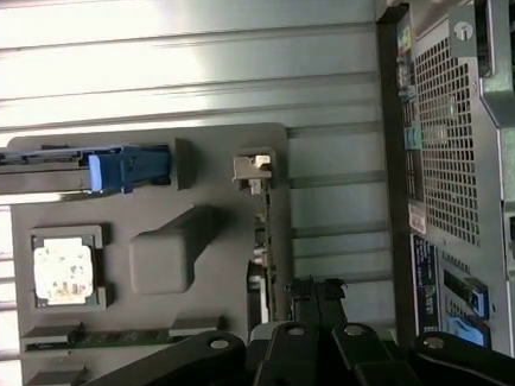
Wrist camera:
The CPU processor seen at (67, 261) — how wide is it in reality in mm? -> Approximately 49 mm.
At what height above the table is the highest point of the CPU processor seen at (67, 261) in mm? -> Approximately 22 mm.
